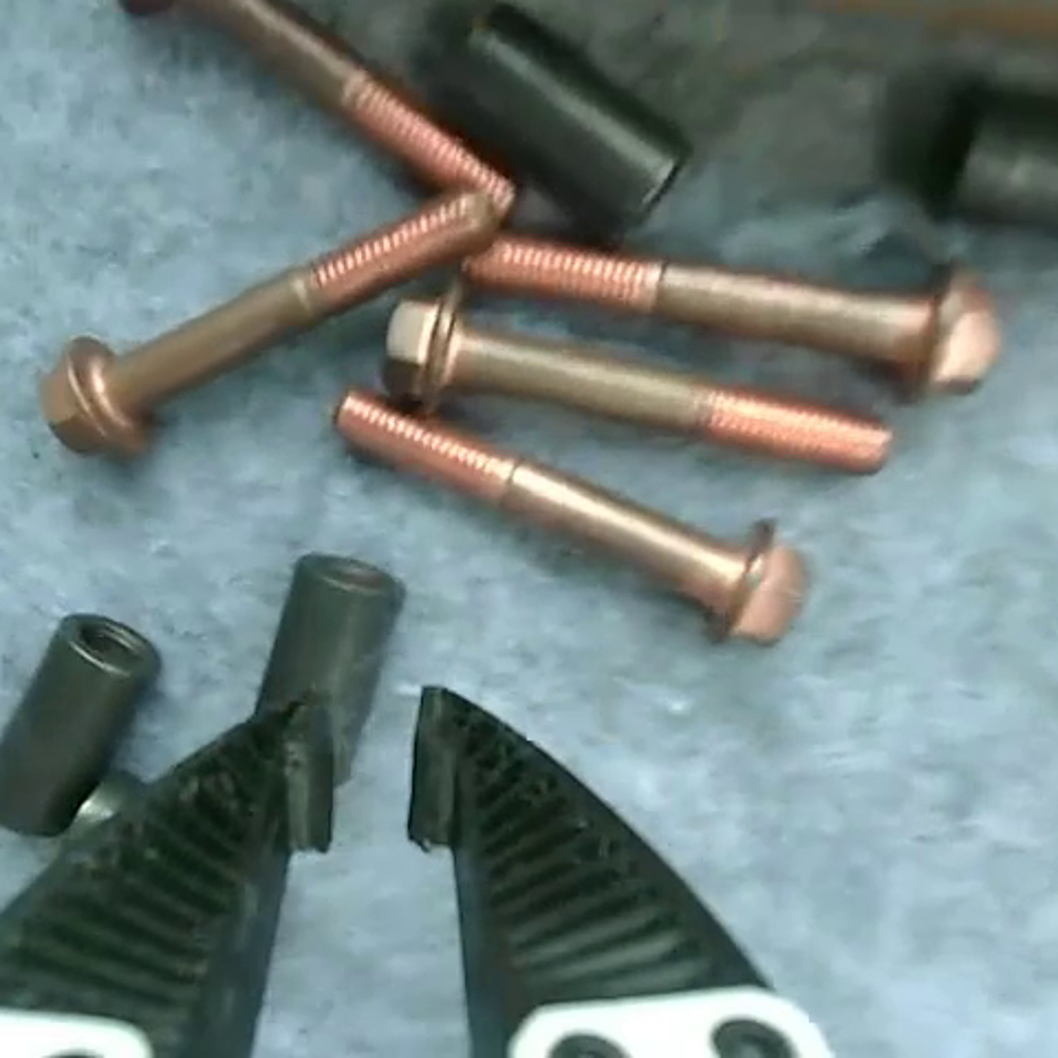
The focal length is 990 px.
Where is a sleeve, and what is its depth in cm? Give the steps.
Pixel: (331, 635)
Endpoints: (272, 651), (378, 682)
Apparent size = √((378 − 272)² + (682 − 651)²) = 110 px
True size ≈ 1.8 cm
Distance from the camera = focal length × true size ÷ apparent size = 990 × 1.8 ÷ 110 = 16.2 cm
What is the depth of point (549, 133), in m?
0.139
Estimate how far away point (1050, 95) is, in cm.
13.1
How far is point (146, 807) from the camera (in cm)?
10.3
